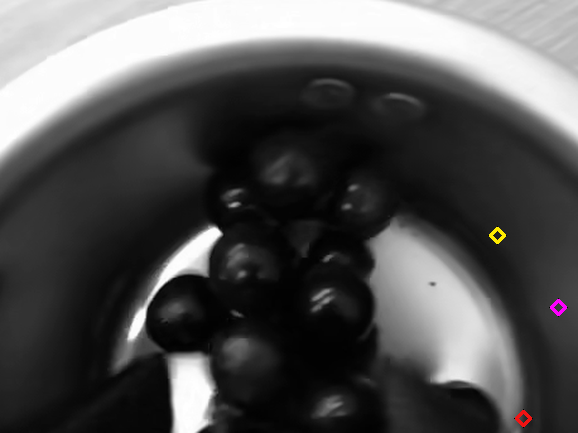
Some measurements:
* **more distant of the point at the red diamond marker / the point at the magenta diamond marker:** point at the red diamond marker
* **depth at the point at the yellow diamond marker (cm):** 11.8
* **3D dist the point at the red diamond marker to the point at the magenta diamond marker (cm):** 4.2
